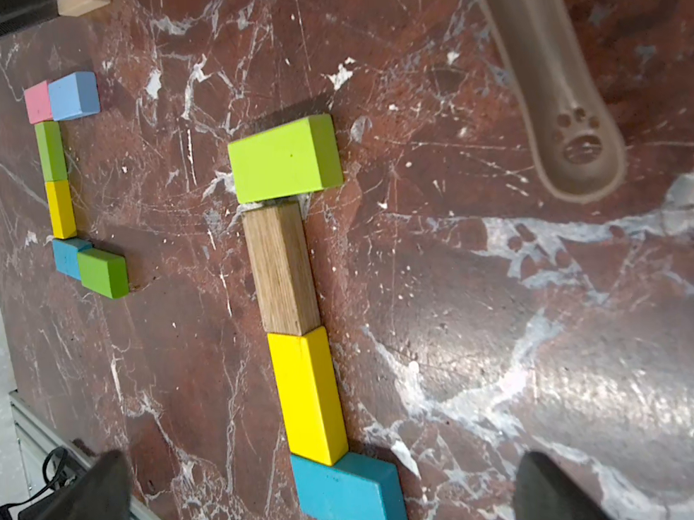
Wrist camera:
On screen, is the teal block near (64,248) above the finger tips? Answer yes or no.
Yes
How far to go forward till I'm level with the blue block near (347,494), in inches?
3.2 in
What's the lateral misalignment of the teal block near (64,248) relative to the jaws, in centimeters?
Left: 23.4 cm
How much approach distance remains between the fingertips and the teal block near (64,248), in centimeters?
30.2 cm
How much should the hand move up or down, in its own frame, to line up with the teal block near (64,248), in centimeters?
Down: 14.1 cm
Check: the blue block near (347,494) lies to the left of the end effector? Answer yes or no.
No
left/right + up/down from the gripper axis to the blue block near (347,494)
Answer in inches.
Right: 0.4 in / down: 5.1 in
